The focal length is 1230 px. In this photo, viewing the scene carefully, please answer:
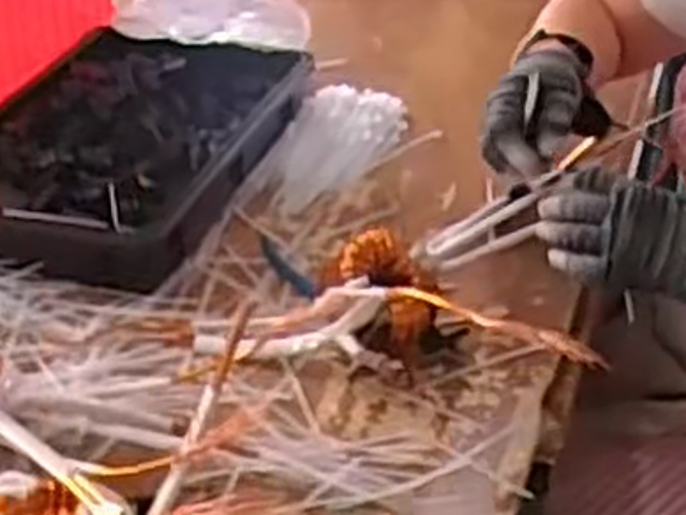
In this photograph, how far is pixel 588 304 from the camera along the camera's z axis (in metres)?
1.004

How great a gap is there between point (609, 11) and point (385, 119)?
0.804 feet

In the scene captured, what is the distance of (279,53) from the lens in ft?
4.172

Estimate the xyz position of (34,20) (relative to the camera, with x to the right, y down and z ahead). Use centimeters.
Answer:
(-30.8, -23.7, 122.9)

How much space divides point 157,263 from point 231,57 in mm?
349

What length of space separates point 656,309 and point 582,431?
18.7cm

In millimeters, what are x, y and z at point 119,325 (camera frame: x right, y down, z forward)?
(-175, 53, 966)

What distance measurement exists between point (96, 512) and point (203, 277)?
35.6cm

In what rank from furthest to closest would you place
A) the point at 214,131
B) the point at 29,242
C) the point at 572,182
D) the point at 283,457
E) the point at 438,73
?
the point at 438,73
the point at 214,131
the point at 29,242
the point at 572,182
the point at 283,457

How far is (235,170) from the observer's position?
111.9cm

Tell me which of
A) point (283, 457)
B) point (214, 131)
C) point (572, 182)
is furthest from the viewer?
point (214, 131)

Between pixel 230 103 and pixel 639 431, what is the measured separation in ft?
1.688

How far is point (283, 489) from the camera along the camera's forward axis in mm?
804

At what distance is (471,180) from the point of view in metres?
1.156

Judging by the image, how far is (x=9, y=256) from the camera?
3.385 ft

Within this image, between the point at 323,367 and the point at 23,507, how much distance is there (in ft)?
0.945

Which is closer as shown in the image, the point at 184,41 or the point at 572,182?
the point at 572,182

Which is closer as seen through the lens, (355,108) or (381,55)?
(355,108)

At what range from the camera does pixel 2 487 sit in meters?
0.716

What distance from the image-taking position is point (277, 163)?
3.821ft

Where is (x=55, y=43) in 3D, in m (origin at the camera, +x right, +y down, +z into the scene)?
(-0.292, -0.218, 1.250)

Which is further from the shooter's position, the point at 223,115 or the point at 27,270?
the point at 223,115

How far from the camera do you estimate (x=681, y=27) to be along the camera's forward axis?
1.129m
